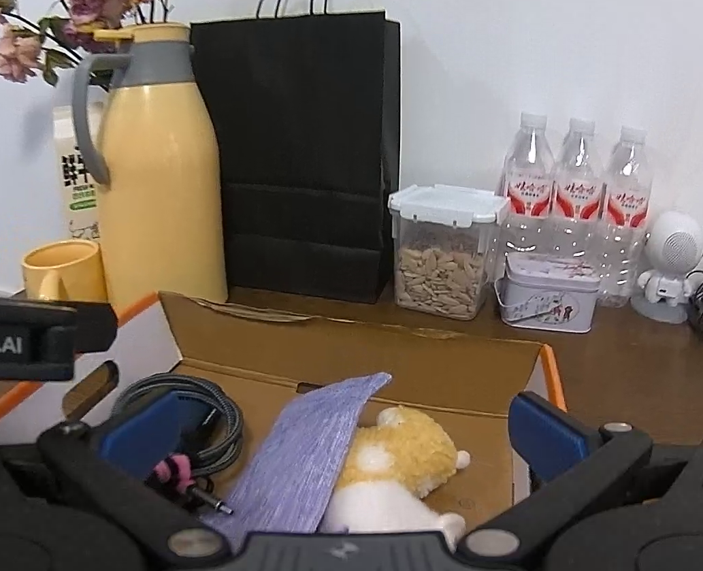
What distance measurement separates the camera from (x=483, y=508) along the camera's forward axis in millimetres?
295

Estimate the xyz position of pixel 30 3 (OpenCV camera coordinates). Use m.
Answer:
(-0.580, -0.507, 0.671)

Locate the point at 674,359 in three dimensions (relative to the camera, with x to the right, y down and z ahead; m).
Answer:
(0.348, 0.082, 0.462)

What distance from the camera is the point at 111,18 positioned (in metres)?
0.464

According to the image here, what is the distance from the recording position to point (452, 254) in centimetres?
52.3

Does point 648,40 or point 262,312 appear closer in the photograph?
point 262,312

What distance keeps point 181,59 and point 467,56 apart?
0.338 metres

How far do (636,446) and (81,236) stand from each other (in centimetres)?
65.0

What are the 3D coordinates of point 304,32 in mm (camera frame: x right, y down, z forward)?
(-51, -275, 501)

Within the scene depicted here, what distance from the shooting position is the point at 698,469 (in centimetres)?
6.7

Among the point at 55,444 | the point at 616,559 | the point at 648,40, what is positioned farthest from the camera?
the point at 648,40

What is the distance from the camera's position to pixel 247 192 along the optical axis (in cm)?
58.4

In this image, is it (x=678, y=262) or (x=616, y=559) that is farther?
(x=678, y=262)

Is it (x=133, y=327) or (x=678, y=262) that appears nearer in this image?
(x=133, y=327)

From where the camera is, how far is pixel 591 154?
548 millimetres

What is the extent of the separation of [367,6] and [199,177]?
1.021 feet

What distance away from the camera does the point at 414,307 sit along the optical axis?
1.849 ft

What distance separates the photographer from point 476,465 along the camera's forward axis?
333 millimetres

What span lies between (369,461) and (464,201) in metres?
0.351

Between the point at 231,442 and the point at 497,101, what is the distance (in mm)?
496

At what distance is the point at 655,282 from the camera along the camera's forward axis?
56.3 cm

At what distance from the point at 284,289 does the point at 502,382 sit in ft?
1.044

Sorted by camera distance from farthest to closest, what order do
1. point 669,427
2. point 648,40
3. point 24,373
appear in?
point 648,40, point 669,427, point 24,373
